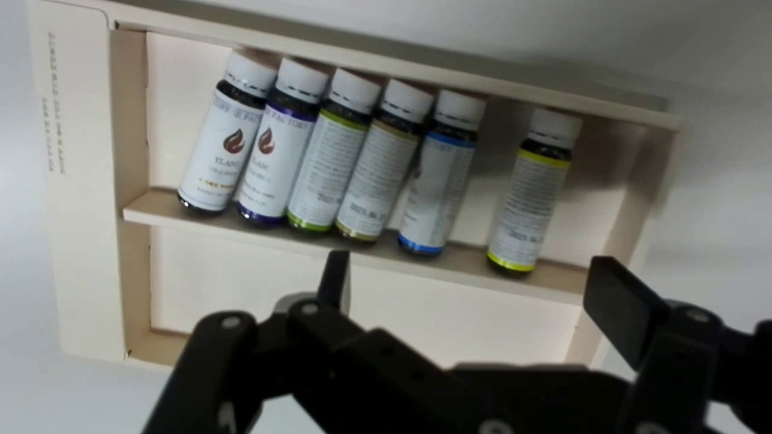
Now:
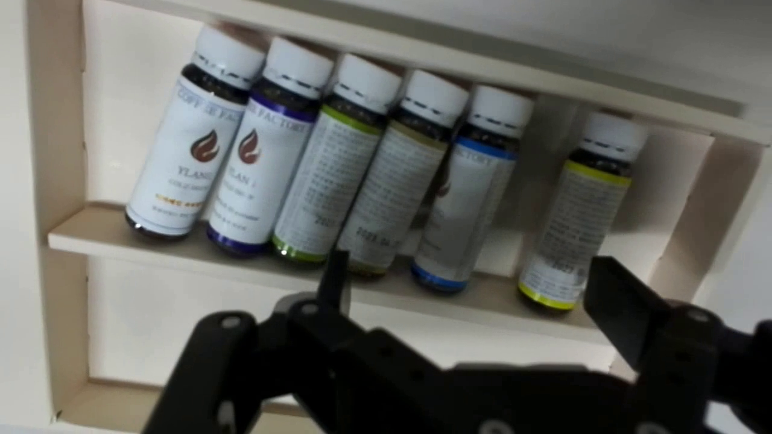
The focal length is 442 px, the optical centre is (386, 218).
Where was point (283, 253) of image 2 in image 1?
[295, 224]
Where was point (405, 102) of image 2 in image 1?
[383, 104]
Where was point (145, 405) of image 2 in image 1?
hidden
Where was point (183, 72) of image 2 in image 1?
[217, 86]
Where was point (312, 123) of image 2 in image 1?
[313, 122]
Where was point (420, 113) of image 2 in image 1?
[394, 112]
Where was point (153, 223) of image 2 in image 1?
[198, 201]
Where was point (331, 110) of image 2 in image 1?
[326, 111]
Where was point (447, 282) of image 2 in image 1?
[425, 248]
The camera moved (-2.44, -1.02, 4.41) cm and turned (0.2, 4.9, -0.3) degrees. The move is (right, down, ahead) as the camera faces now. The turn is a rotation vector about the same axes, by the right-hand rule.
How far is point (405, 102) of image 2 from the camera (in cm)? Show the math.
Same point in image 1: (383, 104)
Lens distortion: small
Corrected for the turn = (383, 104) rotated by (-0.2, -4.9, 0.3) degrees = (346, 105)
Disparity in x = 346 - 405 = -59 px
Pixels from centre = 346 - 386 = -40 px
Depth = (focal length · move right - pixels from centre · move ahead) / disparity = (442 · (-2.44) - (-40) · 4.41) / (-59) = (-1078.48 - (-176.4)) / (-59) = -902.08 / (-59) = 15.3 cm
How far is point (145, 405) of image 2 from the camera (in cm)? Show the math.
Same point in image 1: hidden, so can't triangulate
Estimated depth ≈ 20.5 cm
